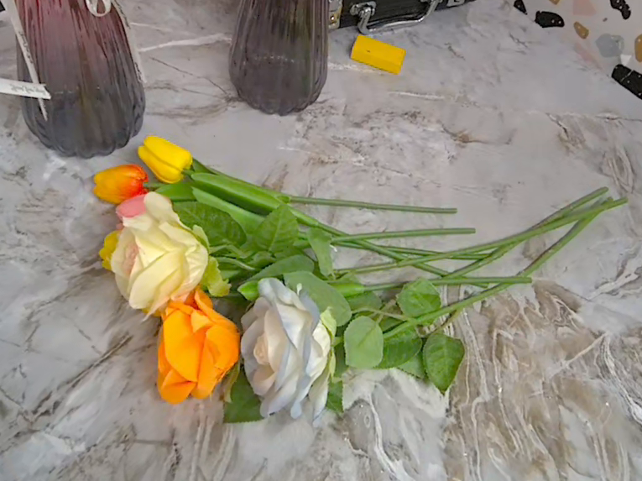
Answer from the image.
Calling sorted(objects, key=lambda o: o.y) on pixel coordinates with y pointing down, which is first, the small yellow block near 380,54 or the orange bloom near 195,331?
The small yellow block.
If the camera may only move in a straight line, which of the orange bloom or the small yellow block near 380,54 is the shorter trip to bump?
The orange bloom.
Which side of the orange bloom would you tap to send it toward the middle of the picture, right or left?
Left.
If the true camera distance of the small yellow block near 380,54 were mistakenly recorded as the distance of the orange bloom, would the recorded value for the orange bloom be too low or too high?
Too high.
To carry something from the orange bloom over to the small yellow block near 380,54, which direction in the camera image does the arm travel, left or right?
Right.
